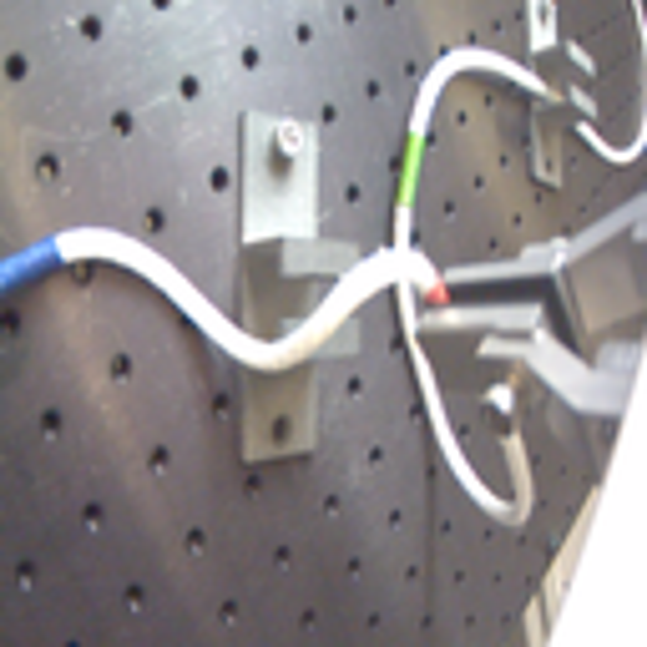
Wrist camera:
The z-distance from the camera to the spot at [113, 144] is 14.3 centimetres.
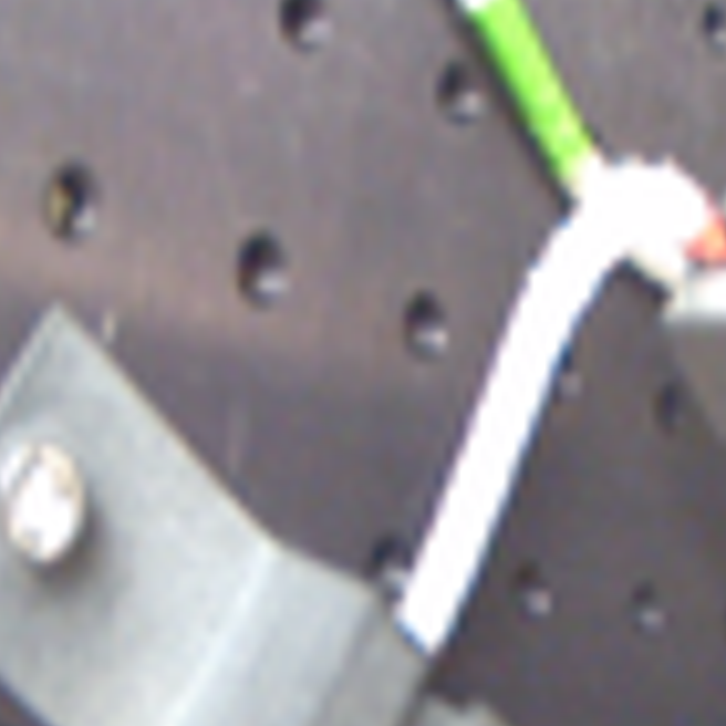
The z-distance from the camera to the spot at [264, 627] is 12.2 centimetres.
